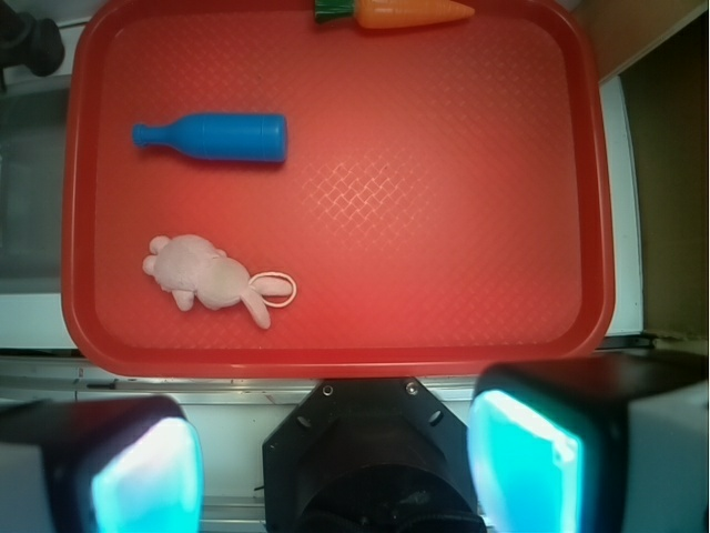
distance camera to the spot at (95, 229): 0.27 meters
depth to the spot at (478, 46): 0.28 meters
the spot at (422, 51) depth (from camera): 0.28 meters
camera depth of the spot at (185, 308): 0.24 meters
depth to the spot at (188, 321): 0.27 meters
